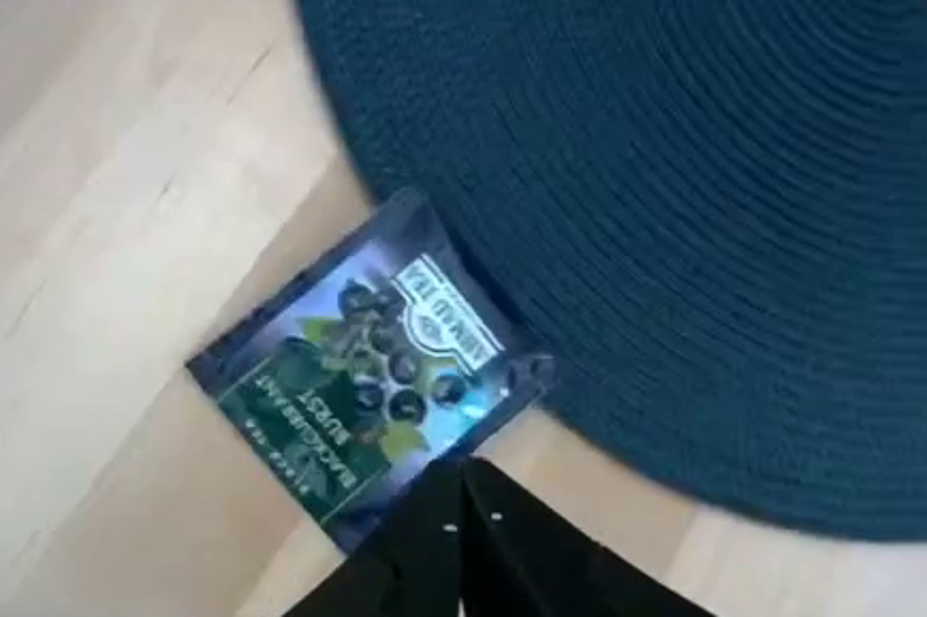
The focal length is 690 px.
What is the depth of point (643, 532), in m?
0.188
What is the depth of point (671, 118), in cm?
20.0
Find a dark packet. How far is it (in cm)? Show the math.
Location: (381, 366)
Edge pixels: (266, 459), (481, 283)
Apparent size = √((481 − 266)² + (459 − 283)²) = 278 px
Physical size ≈ 7.3 cm
Distance from the camera = focal length × physical size / apparent size = 690 × 7.3 / 278 = 18.1 cm
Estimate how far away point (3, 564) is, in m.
0.161
